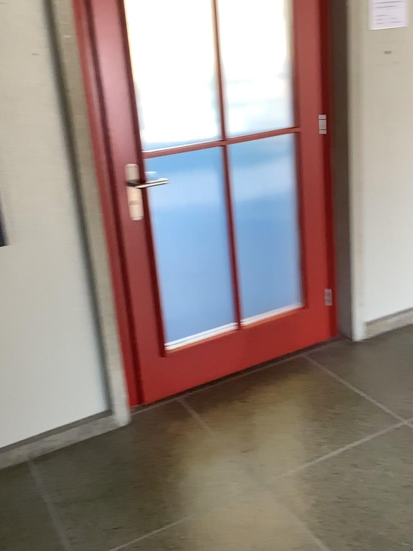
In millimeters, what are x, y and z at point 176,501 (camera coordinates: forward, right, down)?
(2285, -103, 779)

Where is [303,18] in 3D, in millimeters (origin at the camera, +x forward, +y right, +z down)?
(2745, 424, -1122)

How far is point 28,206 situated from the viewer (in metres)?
2.36

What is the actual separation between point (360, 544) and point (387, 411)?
751 millimetres

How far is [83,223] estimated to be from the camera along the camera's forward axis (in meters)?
2.48

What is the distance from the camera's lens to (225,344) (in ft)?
9.86

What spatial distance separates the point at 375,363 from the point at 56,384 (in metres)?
1.48

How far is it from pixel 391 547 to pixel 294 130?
5.72 ft

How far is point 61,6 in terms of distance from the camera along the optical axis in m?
2.22

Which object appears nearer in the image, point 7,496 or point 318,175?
point 7,496

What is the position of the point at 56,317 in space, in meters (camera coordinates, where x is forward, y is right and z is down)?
(2.54, -0.59, 0.16)

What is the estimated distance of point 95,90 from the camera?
2.36m

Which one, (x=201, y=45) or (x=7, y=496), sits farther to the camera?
(x=201, y=45)

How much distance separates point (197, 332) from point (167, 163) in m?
0.79

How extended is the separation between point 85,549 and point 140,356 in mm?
879

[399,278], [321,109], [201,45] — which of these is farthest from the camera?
[399,278]

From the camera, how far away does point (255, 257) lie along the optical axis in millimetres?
2980

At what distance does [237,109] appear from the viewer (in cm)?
273

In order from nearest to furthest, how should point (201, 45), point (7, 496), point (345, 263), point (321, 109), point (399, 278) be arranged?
1. point (7, 496)
2. point (201, 45)
3. point (321, 109)
4. point (345, 263)
5. point (399, 278)

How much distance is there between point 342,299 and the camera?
3227 millimetres

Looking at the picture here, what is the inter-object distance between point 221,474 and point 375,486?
54cm

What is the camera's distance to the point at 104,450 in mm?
2595

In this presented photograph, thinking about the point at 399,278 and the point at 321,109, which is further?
the point at 399,278
